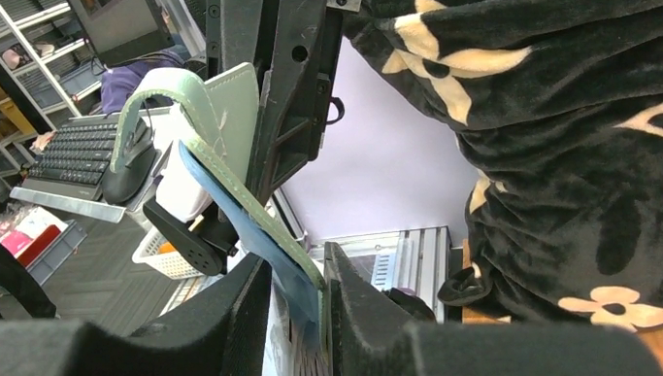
What is the distance between the camera and point (445,30)?
A) 144.6 centimeters
B) 76.2 centimeters
C) 40.1 centimeters

C) 40.1 centimeters

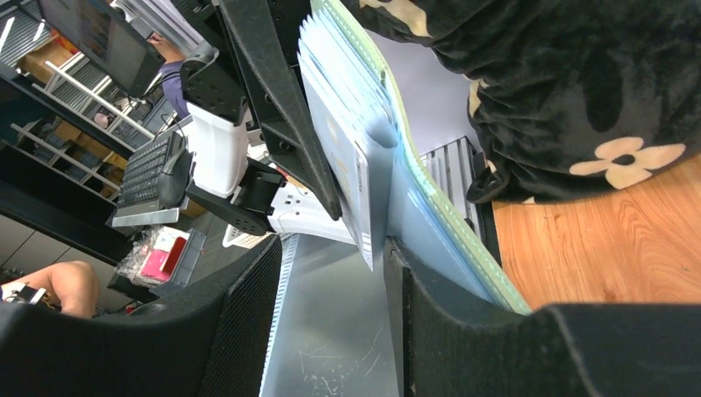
What is the distance between the camera and point (393,274)?
A) 12.1 centimeters
B) 31.3 centimeters
C) 19.4 centimeters

A) 12.1 centimeters

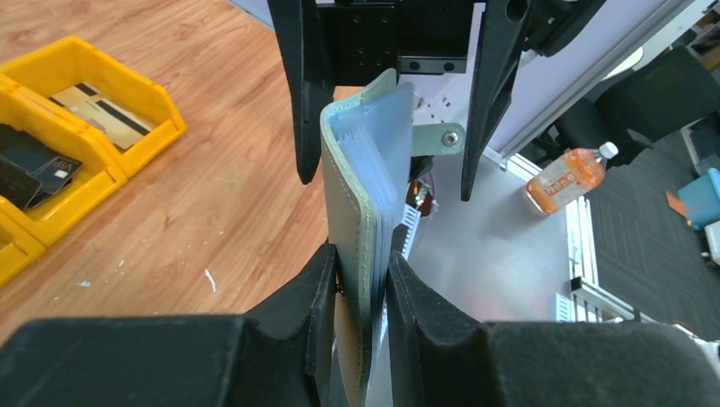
What is the distance between the camera and point (503,75)?
A) 27.0 centimeters
B) 15.7 centimeters

B) 15.7 centimeters

